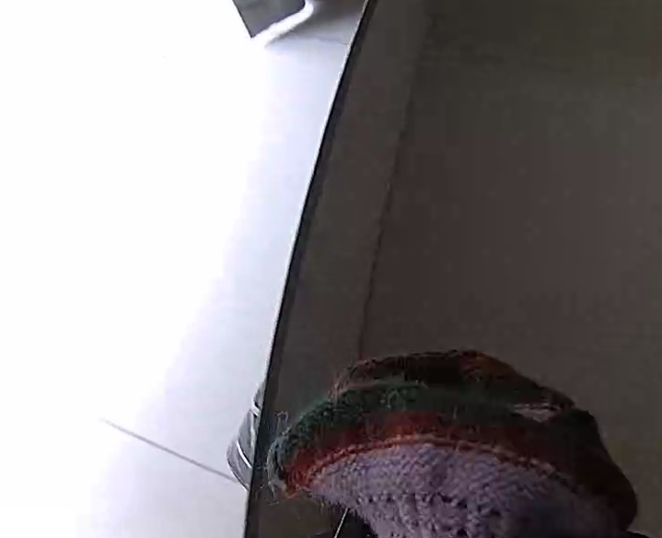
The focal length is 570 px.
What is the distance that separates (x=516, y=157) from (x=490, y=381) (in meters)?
0.174

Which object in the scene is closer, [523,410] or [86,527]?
[523,410]

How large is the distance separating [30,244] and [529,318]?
3.424ft

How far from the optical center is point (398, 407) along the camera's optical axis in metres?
0.079

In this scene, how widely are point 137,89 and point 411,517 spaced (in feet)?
3.686

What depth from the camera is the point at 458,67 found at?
0.866ft

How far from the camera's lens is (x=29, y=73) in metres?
1.164

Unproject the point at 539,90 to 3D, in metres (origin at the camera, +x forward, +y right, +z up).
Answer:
(0.252, 0.096, 0.089)

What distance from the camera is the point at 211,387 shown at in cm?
84.7

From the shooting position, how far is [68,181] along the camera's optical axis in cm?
102.4

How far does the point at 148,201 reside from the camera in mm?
962

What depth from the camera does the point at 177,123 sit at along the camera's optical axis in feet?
3.262

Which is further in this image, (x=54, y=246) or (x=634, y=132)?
(x=54, y=246)

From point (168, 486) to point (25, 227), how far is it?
59.1cm

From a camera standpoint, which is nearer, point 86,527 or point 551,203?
point 551,203

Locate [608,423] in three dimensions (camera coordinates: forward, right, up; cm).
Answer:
(20.5, 11.2, -6.3)

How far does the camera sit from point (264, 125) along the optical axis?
949 millimetres

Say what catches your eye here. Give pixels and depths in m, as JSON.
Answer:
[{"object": "open white box", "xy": [581, 199], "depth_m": 0.234}, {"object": "knitted hat", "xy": [461, 503], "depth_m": 0.070}]
